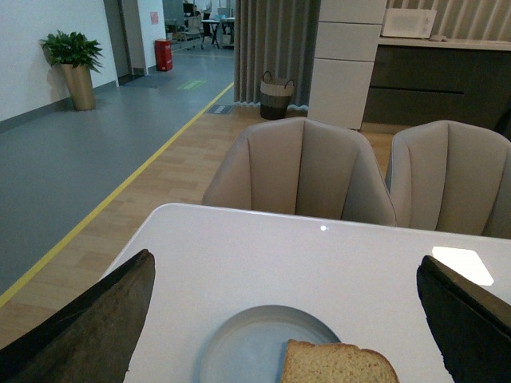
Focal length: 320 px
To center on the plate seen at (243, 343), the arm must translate left.
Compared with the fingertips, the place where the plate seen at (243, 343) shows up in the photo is lower.
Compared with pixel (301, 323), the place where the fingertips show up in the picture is higher.
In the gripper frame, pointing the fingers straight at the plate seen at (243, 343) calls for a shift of 0.025m to the left and 0.351m down.
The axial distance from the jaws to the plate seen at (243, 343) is 0.218m.
